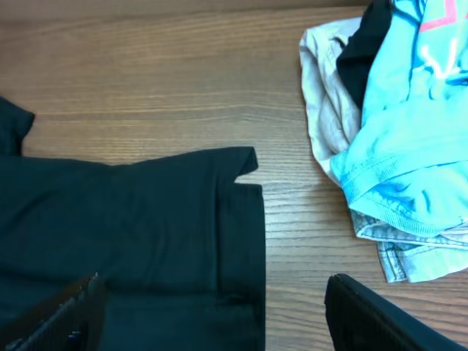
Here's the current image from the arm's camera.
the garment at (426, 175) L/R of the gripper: right
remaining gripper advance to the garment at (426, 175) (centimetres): 15
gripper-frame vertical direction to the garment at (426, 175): down
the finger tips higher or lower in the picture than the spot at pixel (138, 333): higher
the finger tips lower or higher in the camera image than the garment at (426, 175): lower
